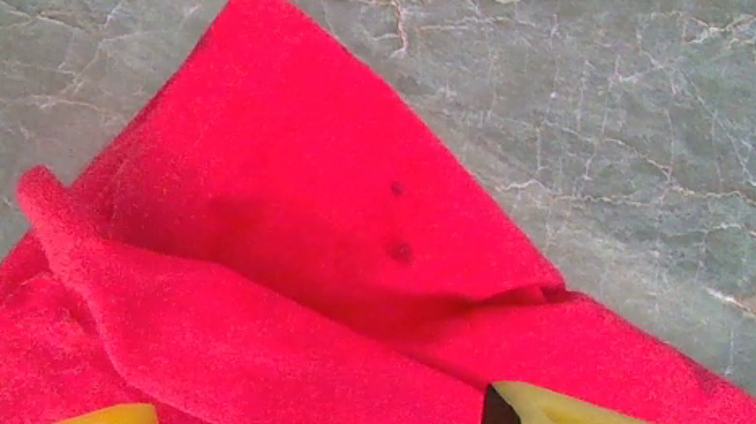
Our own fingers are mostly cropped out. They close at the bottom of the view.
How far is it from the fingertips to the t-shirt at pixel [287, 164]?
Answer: 95 millimetres
